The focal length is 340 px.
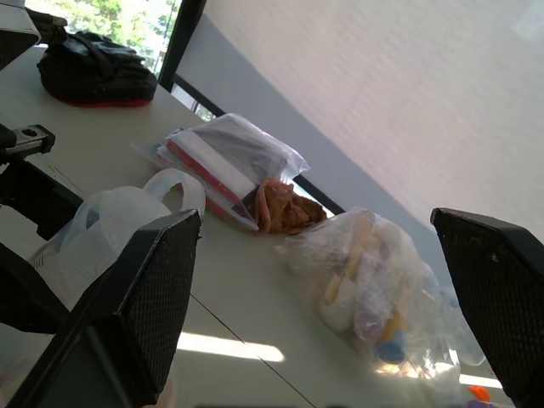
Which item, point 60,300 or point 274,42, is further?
point 274,42

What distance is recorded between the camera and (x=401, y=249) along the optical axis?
597 millimetres

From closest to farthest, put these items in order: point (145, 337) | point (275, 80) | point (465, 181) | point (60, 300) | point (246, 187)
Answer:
point (145, 337)
point (60, 300)
point (246, 187)
point (465, 181)
point (275, 80)

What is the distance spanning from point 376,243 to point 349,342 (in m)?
0.180

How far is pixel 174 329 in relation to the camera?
0.080 m

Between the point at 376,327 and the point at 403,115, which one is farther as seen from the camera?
the point at 403,115

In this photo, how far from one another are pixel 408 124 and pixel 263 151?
0.377 m

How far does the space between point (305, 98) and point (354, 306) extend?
0.627 metres

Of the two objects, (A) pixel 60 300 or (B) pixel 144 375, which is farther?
(A) pixel 60 300

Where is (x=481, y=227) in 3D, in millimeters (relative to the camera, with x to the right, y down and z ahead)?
(51, 6, 79)

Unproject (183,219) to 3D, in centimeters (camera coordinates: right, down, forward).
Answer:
(-2.3, 0.4, 9.2)

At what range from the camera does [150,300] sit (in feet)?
0.222

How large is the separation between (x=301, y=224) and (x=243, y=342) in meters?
0.271

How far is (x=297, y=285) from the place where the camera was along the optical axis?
1.754ft

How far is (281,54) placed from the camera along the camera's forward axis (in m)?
0.924

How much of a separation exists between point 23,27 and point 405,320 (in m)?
0.540

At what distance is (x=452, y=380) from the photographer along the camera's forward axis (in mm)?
504

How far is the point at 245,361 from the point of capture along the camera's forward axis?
0.401 m

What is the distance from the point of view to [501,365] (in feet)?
0.240

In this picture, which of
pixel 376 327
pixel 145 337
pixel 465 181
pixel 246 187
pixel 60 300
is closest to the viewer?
pixel 145 337

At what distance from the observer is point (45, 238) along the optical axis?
0.175 metres

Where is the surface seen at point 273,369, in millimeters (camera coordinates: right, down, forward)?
(7, 204, 410)
